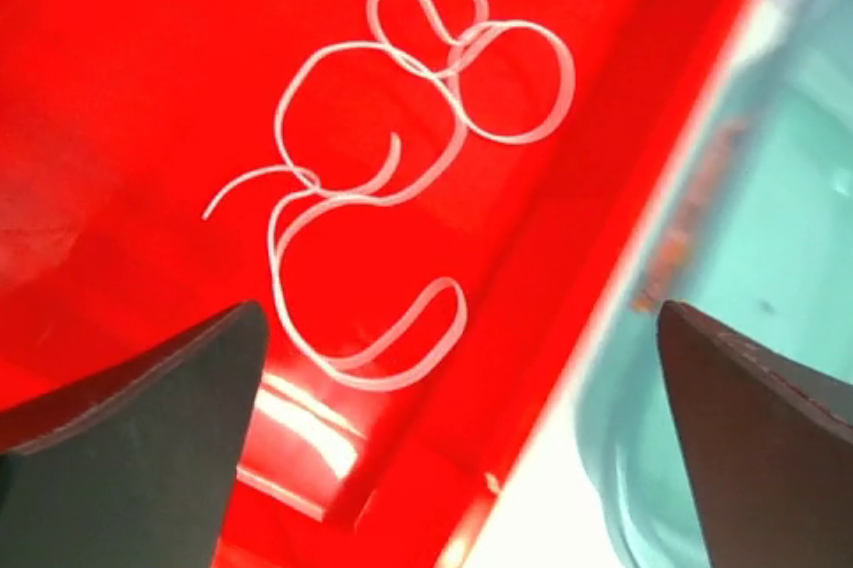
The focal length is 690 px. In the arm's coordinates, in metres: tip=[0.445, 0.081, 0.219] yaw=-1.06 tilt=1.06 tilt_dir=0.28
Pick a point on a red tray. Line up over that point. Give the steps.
Red tray: at (75, 34)
Going straight down, the gripper lands at: (285, 336)
Offset right in the picture ≈ -0.097 m
Offset up in the picture ≈ 0.132 m
Picture right, in the arm's axes = (cos(yaw), sin(yaw)) = (cos(-1.06), sin(-1.06)) = (0.489, -0.872)
Picture up, in the arm's axes = (-sin(yaw), cos(yaw)) = (0.872, 0.489)
Move = offset right * picture right + offset up * picture up = -0.097 * (0.489, -0.872) + 0.132 * (0.872, 0.489) = (0.068, 0.149) m
Goal = tip + move = (0.445, 0.081) + (0.068, 0.149) = (0.513, 0.230) m
Length of the move = sqrt(0.068^2 + 0.149^2) = 0.164 m
Already lined up (within 0.02 m)? 0.164 >= 0.02, so no
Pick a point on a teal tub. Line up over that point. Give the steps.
Teal tub: at (852, 246)
Going straight down, the gripper lands at: (285, 336)
Offset right in the picture ≈ 0.389 m
Offset up in the picture ≈ 0.064 m
Picture right, in the arm's axes = (cos(yaw), sin(yaw)) = (cos(-1.06), sin(-1.06)) = (0.489, -0.872)
Picture up, in the arm's axes = (-sin(yaw), cos(yaw)) = (0.872, 0.489)
Move = offset right * picture right + offset up * picture up = 0.389 * (0.489, -0.872) + 0.064 * (0.872, 0.489) = (0.246, -0.308) m
Goal = tip + move = (0.445, 0.081) + (0.246, -0.308) = (0.691, -0.227) m
Length of the move = sqrt(0.246^2 + (-0.308)^2) = 0.394 m
Already lined up (within 0.02 m)? 0.394 >= 0.02, so no
